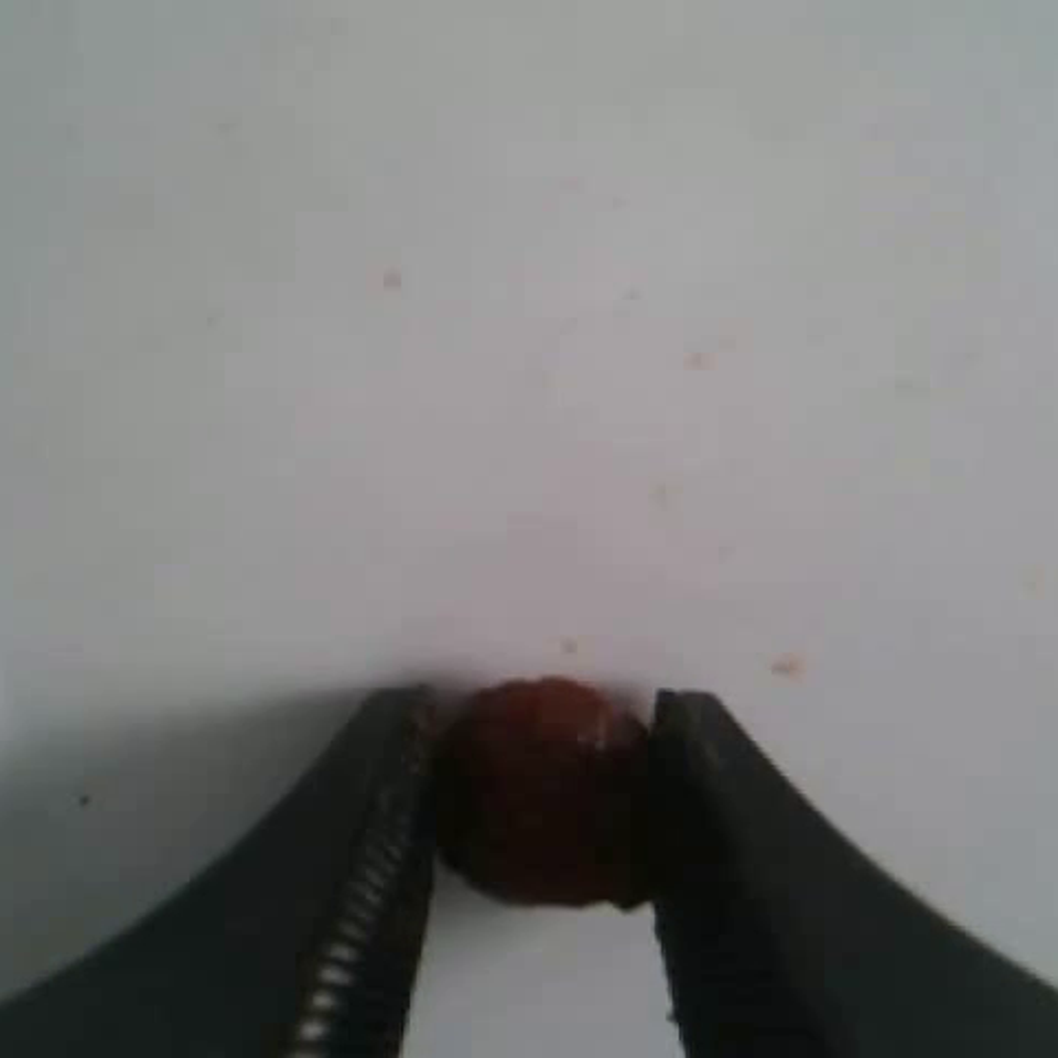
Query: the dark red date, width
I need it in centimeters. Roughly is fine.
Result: 2
